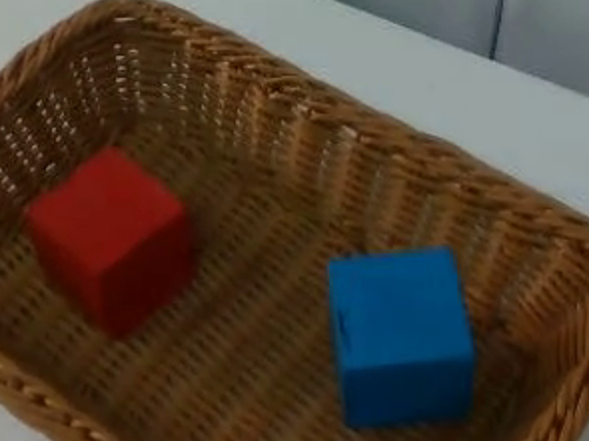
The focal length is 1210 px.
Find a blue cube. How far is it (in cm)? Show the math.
Pixel: (398, 336)
Edge pixels: (393, 253), (413, 423)
Size in the image = sqrt((413 - 393)^2 + (423 - 253)^2) = 171 px
Actual size ≈ 6.9 cm
Depth = focal length * actual size / size in the image = 1210 * 6.9 / 171 = 48.8 cm
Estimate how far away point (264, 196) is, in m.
0.56
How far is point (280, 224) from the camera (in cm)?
55.4
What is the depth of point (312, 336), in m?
0.52
